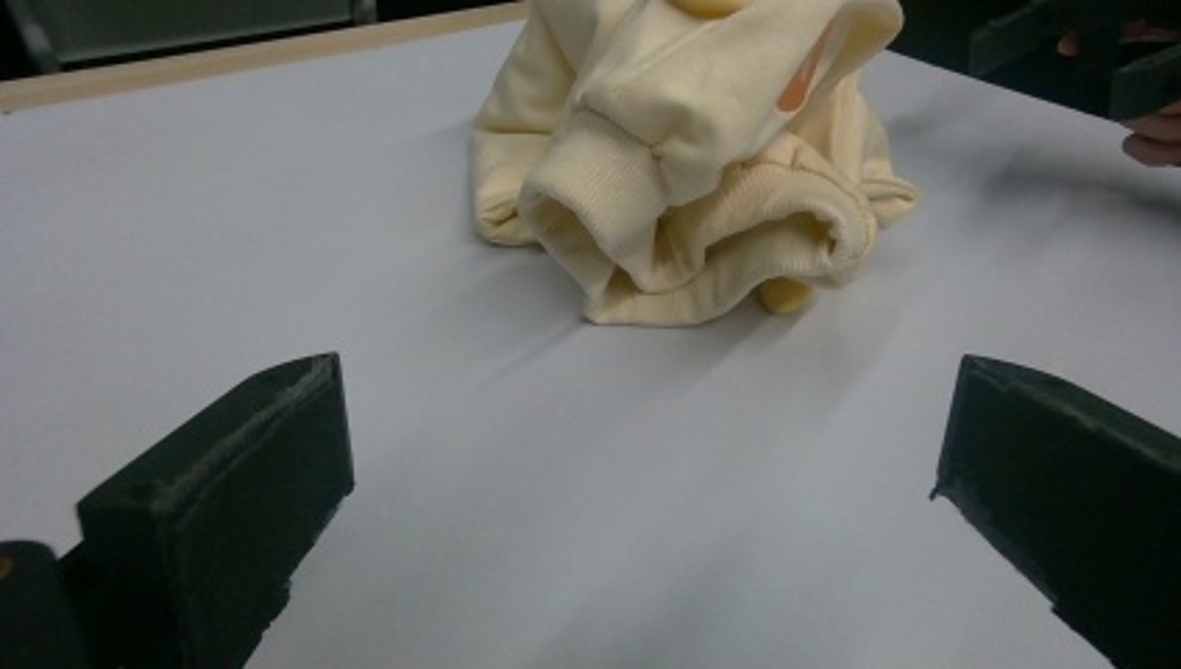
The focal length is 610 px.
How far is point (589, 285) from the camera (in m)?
0.209
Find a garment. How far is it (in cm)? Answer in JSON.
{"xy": [697, 168], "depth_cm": 16.2}
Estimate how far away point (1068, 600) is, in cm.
6.4
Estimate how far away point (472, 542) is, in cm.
16.2
